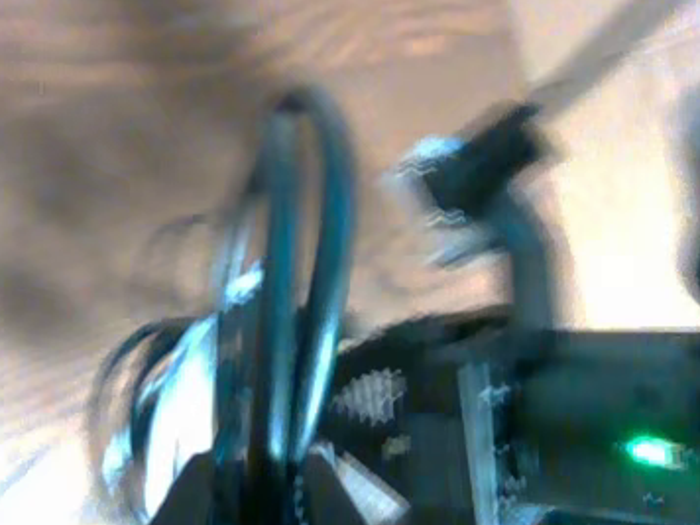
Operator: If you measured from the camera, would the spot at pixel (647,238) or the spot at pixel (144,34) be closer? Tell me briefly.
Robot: The spot at pixel (144,34) is the nearer one.
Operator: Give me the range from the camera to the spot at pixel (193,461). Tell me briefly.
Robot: About 8.5 centimeters from the camera.
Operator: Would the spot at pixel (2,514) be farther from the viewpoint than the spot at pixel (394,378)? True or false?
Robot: true
